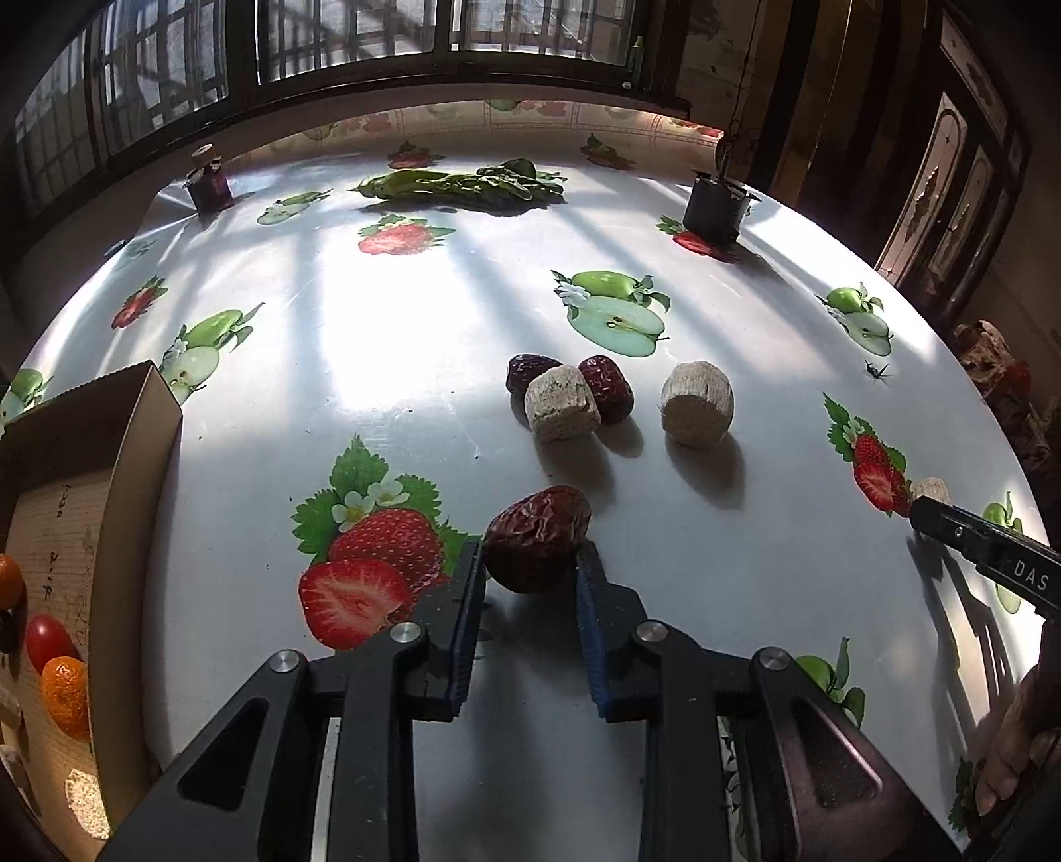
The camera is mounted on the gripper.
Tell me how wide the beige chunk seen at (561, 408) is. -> I'd estimate 2.6 centimetres.
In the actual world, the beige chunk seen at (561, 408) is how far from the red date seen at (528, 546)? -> I get 5.6 centimetres.
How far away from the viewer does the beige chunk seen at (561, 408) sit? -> Estimated at 14.7 centimetres.
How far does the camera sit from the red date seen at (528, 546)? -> Roughly 11.0 centimetres.
